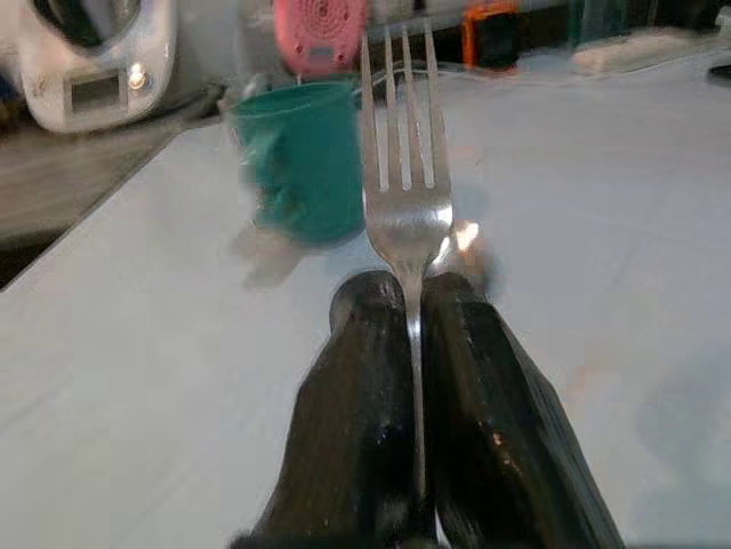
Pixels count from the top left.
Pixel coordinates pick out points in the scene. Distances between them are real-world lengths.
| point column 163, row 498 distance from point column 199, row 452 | 0.02 metres |
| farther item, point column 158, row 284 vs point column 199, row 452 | point column 158, row 284 |
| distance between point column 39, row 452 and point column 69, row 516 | 0.04 metres |
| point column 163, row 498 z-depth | 0.16 metres |
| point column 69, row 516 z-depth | 0.16 metres |
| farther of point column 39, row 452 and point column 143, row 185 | point column 143, row 185 |
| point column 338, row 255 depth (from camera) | 0.28 metres |
